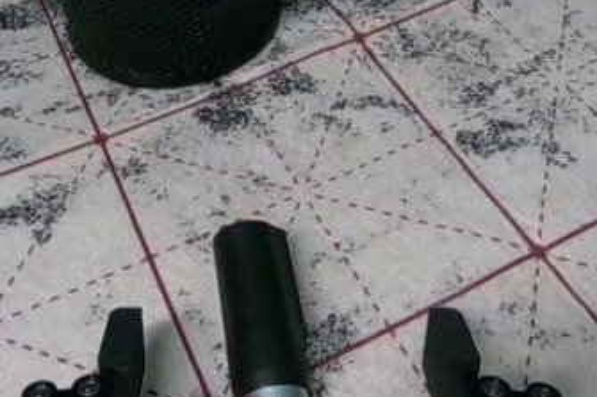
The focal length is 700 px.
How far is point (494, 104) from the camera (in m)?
0.238
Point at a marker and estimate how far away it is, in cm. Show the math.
Location: (262, 314)
Edge pixels: (227, 352), (302, 342)
Span in the image = √((302 − 227)² + (352 − 342)²) = 76 px
Actual span ≈ 1.9 cm
Depth = focal length × actual span / span in the image = 700 × 1.9 / 76 = 17.5 cm
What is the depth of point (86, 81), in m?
0.257
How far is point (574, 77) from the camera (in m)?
0.243
